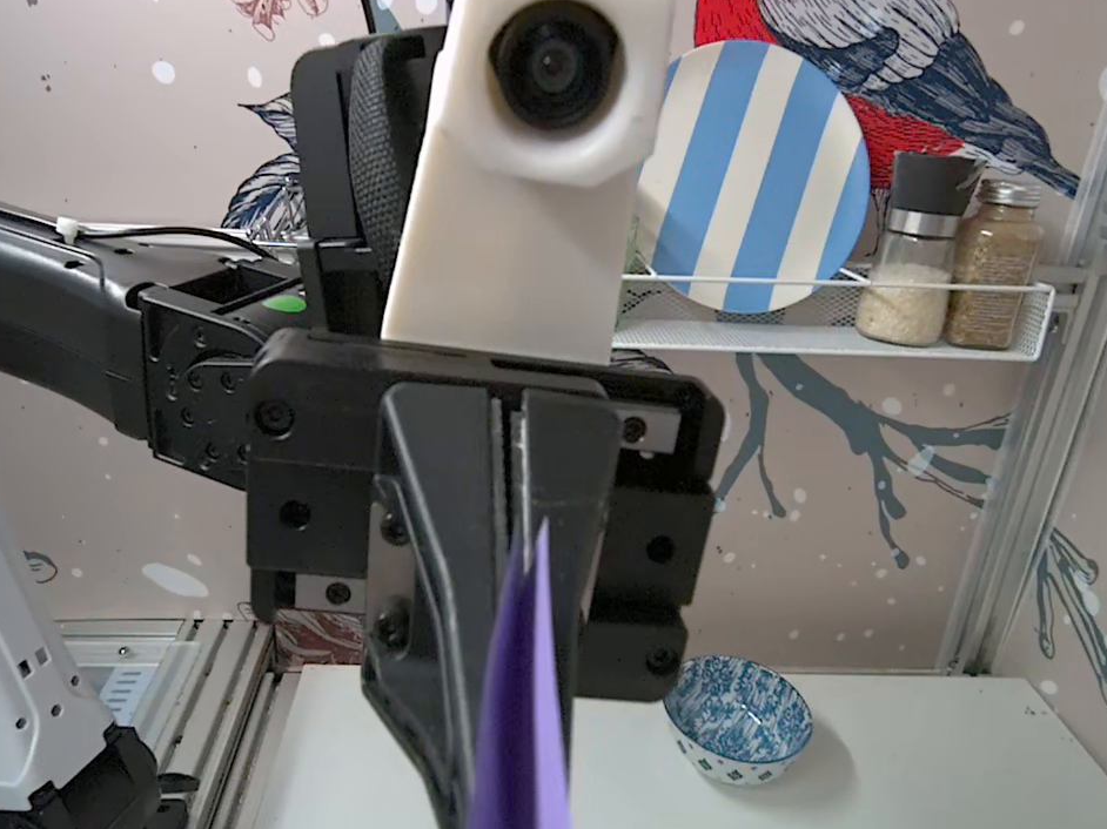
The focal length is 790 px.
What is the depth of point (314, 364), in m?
0.150
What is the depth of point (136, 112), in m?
0.620
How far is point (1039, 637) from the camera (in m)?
0.766
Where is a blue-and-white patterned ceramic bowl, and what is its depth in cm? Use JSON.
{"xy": [742, 716], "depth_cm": 69.1}
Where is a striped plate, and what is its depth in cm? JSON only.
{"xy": [757, 174], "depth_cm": 62.4}
